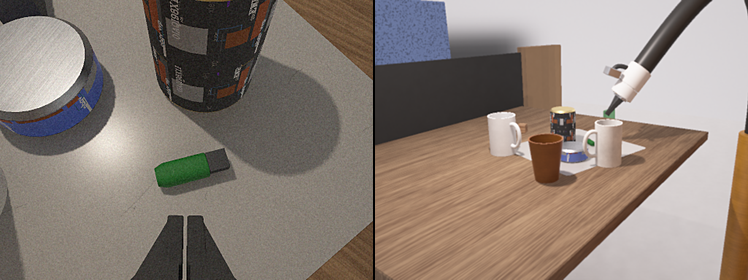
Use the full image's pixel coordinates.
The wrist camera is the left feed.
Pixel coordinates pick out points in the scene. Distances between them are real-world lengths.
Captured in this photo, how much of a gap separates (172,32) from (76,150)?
4.46 inches

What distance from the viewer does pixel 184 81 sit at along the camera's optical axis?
184 mm

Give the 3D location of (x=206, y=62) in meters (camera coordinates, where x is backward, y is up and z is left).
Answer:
(-0.162, 0.042, -0.011)

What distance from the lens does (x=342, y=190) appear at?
0.20 m

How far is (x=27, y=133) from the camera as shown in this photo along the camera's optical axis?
8.12 inches

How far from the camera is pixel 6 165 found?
209mm

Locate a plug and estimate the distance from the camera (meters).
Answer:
(191, 168), 0.192 meters

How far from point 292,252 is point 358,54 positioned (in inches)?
6.56

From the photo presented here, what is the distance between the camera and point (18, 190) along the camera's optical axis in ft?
0.66

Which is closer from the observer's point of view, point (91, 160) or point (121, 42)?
point (91, 160)

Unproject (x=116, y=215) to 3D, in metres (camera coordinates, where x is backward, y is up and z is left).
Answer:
(-0.195, -0.049, 0.046)

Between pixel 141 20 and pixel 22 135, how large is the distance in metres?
0.13

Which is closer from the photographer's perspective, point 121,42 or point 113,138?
point 113,138

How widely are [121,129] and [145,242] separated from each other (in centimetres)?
8.2

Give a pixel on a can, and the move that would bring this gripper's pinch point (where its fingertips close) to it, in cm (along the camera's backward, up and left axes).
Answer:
(207, 48), offset (-4.7, 7.8, -1.1)

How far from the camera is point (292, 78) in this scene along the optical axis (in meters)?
0.23

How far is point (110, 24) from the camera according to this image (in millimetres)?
255

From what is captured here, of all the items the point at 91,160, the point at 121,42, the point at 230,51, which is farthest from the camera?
the point at 121,42

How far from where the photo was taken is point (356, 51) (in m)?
0.24
